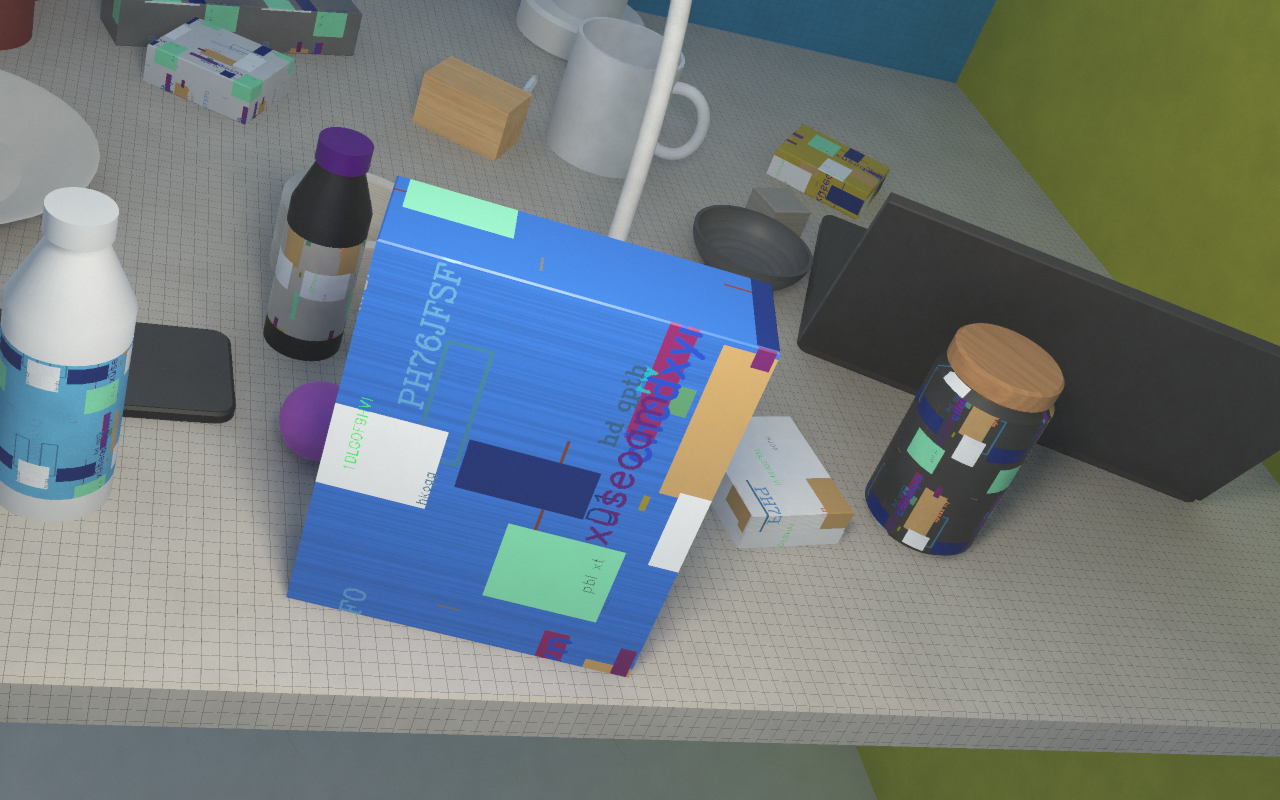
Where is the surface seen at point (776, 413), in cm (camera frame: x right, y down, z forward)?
(9.1, 0.9, 95.3)

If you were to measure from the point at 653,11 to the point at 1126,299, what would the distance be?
738mm

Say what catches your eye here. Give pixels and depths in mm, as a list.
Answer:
- box [779,490]: 840 mm
- block [471,108]: 1086 mm

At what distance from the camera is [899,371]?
100.9 cm

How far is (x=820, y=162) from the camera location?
4.037 ft

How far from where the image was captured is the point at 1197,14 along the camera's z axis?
1.241m

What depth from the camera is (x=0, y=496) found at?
2.215 feet

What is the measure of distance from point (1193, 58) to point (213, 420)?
90.5cm

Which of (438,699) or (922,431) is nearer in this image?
(438,699)

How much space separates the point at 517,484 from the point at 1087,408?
0.485 m

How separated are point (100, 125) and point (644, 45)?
0.429 metres

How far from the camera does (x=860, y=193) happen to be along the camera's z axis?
121.4cm

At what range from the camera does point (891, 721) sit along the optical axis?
30.24 inches

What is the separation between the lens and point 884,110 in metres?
1.451

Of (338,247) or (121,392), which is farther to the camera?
(338,247)

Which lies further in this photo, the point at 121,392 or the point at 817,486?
the point at 817,486

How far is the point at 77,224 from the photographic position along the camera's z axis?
59.8cm

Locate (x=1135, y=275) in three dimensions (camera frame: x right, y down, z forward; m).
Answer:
(0.442, -0.111, 1.277)
